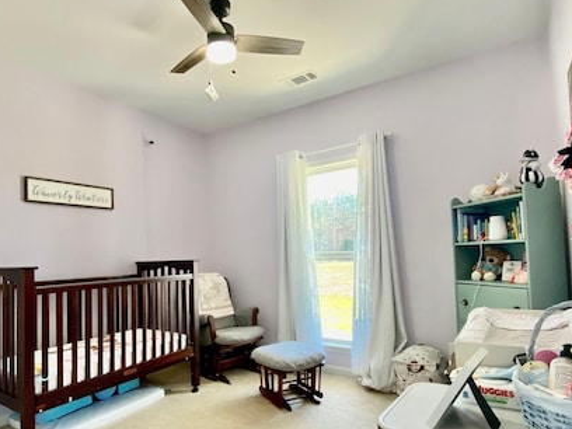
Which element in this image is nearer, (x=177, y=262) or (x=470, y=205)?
(x=470, y=205)

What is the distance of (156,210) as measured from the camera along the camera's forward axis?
375 cm

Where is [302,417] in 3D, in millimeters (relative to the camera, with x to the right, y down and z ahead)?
(104, 1418, 2456)

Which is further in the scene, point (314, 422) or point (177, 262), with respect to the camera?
point (177, 262)

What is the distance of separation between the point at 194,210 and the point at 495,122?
3023mm

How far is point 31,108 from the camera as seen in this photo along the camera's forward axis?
2755mm

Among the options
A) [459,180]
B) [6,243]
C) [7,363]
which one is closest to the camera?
[7,363]

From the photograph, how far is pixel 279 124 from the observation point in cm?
399

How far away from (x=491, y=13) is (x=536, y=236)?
1.45 meters

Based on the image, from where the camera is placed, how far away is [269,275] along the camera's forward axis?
3.93 metres

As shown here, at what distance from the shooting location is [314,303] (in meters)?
3.56

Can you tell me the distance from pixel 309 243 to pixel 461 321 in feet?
4.96

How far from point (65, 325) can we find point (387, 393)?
8.76 feet

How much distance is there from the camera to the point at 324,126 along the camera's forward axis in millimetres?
3720

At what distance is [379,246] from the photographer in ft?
10.5

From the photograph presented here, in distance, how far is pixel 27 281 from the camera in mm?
1950

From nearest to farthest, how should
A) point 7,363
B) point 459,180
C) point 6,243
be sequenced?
1. point 7,363
2. point 6,243
3. point 459,180

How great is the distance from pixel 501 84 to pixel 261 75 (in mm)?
1836

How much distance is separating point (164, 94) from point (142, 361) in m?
2.33

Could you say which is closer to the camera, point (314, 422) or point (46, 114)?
point (314, 422)

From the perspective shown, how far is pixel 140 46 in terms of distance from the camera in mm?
2576

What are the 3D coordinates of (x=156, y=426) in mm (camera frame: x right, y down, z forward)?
(-865, 1413, 2263)

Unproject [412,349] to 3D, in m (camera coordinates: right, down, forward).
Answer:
(0.99, 1.08, 2.88)
